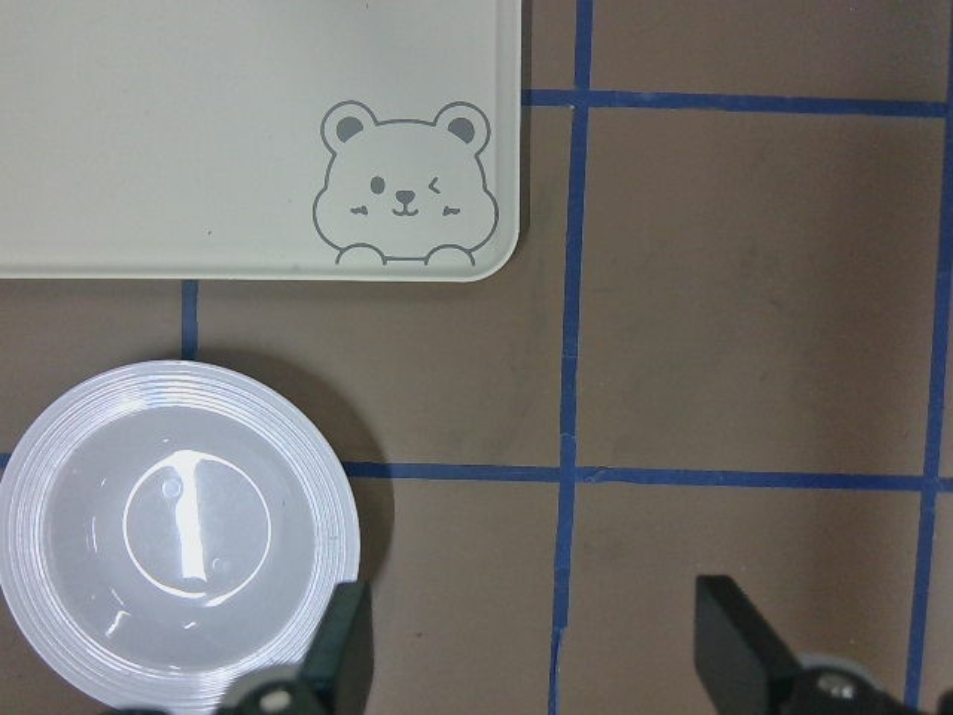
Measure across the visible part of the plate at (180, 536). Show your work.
Physical size ≈ 22.2 cm
Edges: (16, 621), (327, 444)
Size in the image = √((327 − 16)² + (621 − 444)²) = 358 px
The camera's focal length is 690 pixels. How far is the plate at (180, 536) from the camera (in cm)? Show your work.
Depth = focal length × physical size / size in the image = 690 × 22.2 / 358 = 42.8 cm
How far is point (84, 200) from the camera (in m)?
0.431
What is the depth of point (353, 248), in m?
0.435
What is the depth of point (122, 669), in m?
0.431
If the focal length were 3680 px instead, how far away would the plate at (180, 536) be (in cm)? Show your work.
Depth = focal length × physical size / size in the image = 3680 × 22.2 / 358 = 228.2 cm
